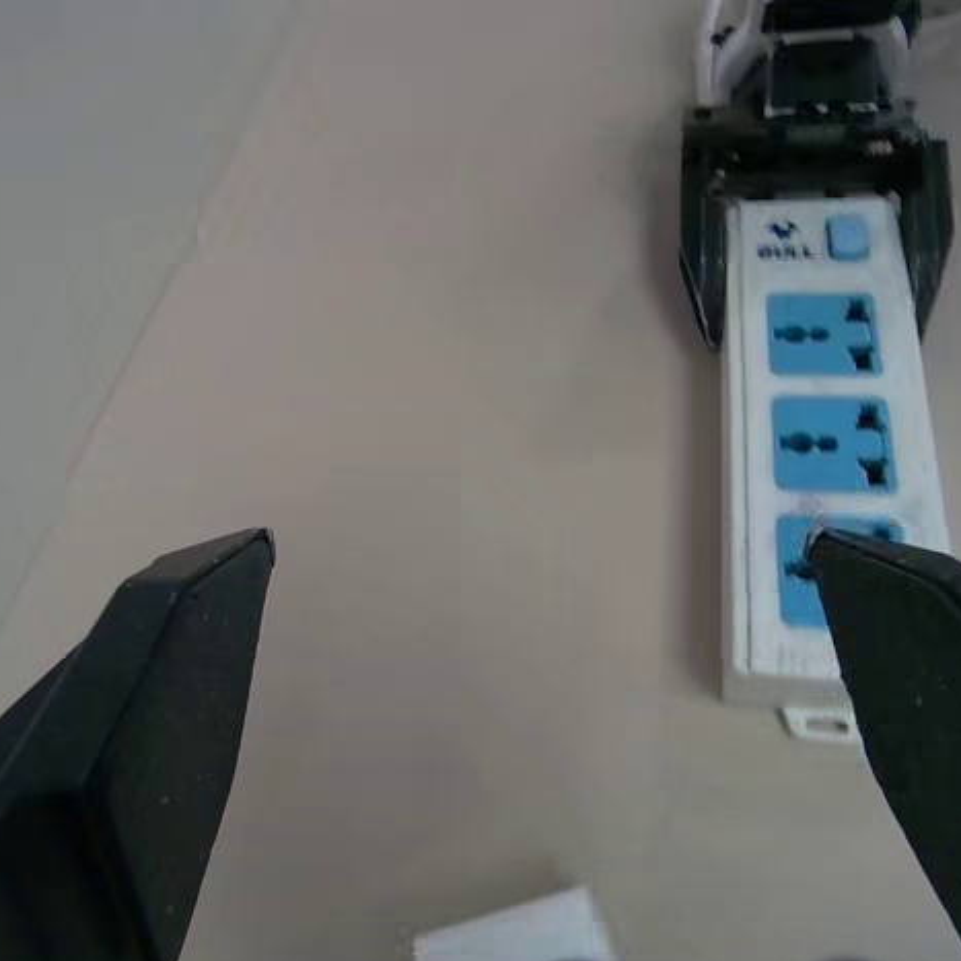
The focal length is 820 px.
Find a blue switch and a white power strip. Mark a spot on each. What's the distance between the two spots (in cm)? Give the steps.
Blue switch: at (846, 231), depth ≈ 27.5 cm
White power strip: at (824, 392), depth ≈ 25.2 cm
Offset across the image ≈ 6.1 cm
Depth offset = 27.5 - 25.2 = 2.3 cm
Total distance = sqrt(offset across the image^2 + depth offset^2) = sqrt(6.1^2 + 2.3^2) = 6.5 cm
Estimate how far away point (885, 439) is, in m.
0.24
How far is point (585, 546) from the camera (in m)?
0.28
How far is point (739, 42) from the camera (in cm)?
29.9
